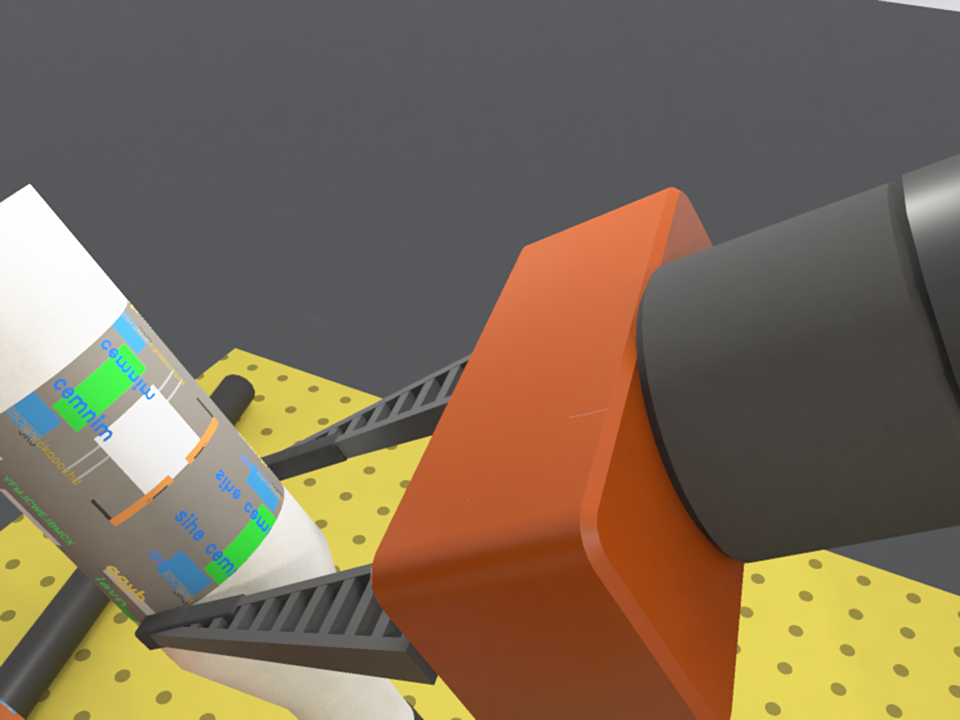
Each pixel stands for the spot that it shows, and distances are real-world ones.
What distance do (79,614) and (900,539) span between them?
1279mm

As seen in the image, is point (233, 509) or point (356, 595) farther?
point (233, 509)

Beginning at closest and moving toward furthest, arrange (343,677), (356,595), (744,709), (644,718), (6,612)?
1. (644,718)
2. (356,595)
3. (343,677)
4. (744,709)
5. (6,612)

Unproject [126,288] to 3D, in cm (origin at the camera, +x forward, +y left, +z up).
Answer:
(197.9, 73.4, 14.9)

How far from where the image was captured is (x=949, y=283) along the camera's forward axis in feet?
0.514

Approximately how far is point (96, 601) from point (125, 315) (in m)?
0.288

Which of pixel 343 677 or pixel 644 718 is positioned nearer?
pixel 644 718

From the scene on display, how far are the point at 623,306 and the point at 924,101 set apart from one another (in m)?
3.199

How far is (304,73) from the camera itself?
307.7 cm

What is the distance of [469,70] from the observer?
3135 mm

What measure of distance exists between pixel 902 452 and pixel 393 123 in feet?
8.839

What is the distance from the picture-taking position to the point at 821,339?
0.168 meters

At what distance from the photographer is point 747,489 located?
7.05 inches

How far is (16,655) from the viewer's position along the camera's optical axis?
459 mm

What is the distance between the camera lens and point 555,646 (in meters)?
0.171

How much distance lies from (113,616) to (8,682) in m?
0.072

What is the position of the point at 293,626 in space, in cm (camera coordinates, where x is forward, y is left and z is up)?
(23.3, 4.6, -6.5)

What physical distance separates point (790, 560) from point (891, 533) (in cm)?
39.8

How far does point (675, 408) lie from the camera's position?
18.2cm

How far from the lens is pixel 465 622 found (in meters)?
0.174

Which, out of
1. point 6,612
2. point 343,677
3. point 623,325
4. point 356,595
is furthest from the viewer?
point 6,612

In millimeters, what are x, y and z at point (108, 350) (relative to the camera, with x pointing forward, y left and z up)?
(253, 99, 3)

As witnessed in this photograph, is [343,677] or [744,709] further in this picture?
[744,709]
